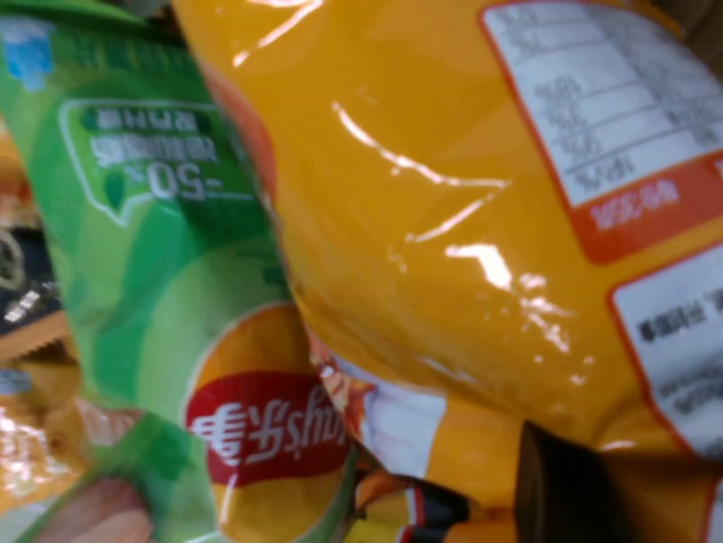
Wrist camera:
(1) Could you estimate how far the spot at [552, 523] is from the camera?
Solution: about 8.3 cm
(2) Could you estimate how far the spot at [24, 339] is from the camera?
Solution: about 24.8 cm
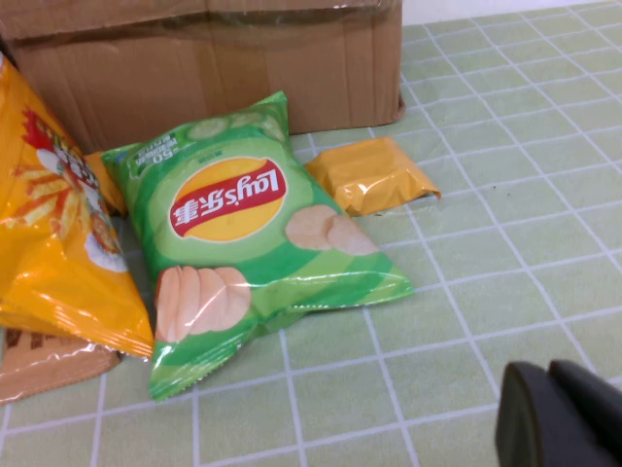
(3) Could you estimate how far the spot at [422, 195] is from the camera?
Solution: about 39.5 cm
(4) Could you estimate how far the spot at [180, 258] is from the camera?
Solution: about 30.5 cm
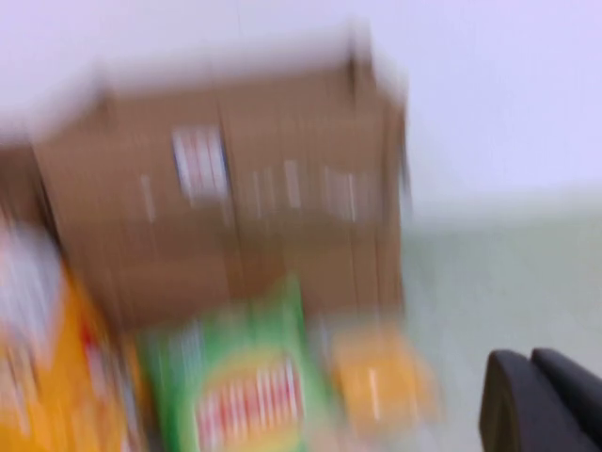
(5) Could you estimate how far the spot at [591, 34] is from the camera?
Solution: about 61.5 cm
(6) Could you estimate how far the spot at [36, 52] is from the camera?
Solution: about 61.7 cm
